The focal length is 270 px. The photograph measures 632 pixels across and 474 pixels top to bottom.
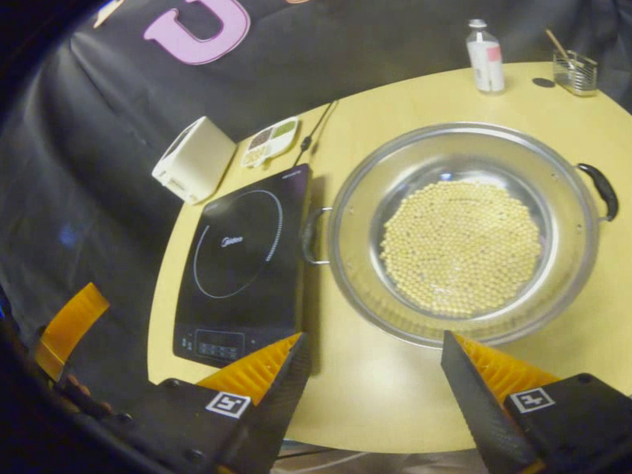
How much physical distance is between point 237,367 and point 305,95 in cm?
69.0

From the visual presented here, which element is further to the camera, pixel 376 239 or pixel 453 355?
pixel 376 239

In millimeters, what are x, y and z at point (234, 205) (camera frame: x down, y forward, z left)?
(-64, 457, 152)

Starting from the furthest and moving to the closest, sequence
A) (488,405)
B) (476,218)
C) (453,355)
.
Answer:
1. (476,218)
2. (453,355)
3. (488,405)

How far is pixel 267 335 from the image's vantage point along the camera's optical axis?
11.42 inches

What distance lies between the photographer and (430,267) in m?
0.272

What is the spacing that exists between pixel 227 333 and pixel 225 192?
42.0 centimetres

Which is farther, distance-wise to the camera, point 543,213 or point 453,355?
point 543,213

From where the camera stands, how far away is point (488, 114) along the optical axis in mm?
336

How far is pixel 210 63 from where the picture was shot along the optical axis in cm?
47.1

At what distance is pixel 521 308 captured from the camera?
17.8 cm

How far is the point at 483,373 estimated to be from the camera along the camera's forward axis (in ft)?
0.261

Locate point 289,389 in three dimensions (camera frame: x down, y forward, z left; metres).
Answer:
(0.081, 0.103, 0.017)

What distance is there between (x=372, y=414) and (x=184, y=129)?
2.876 ft

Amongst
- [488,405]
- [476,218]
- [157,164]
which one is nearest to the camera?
[488,405]

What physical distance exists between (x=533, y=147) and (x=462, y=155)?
0.097 meters

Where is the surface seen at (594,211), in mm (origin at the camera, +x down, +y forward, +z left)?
(-24, 123, -235)

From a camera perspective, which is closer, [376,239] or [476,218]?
[476,218]

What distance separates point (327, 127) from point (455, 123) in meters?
0.346

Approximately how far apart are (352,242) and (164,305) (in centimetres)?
51.9

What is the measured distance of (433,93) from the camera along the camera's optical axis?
0.442m

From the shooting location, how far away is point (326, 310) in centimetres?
32.4

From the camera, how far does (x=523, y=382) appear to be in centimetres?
6.3
